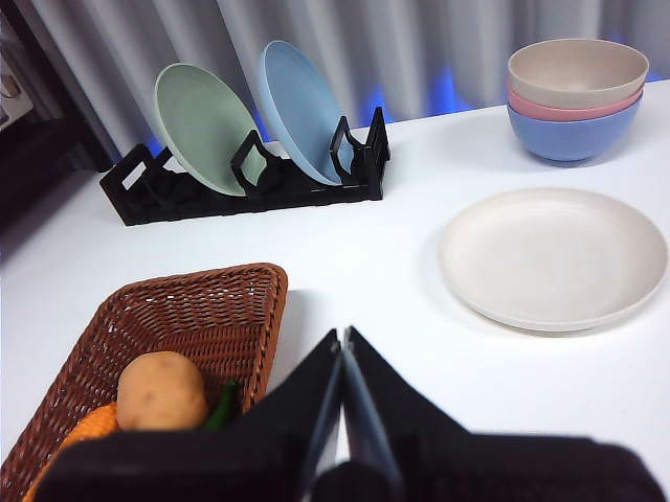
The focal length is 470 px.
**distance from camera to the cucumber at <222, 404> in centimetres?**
38.5

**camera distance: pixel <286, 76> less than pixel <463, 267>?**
Nope.

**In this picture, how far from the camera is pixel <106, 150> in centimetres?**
90.4

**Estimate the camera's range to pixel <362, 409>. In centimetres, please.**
9.6

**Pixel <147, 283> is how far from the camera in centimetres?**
47.6

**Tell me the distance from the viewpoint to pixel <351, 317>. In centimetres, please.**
47.0

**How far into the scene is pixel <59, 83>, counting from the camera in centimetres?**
81.4

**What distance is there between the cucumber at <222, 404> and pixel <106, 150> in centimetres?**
70.3

